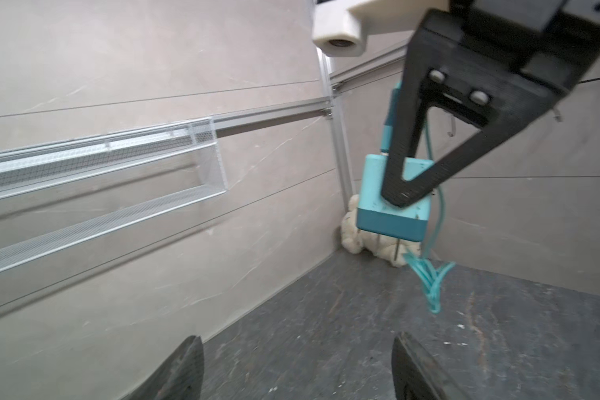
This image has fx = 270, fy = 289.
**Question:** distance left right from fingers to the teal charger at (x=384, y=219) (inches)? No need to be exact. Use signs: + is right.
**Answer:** 2

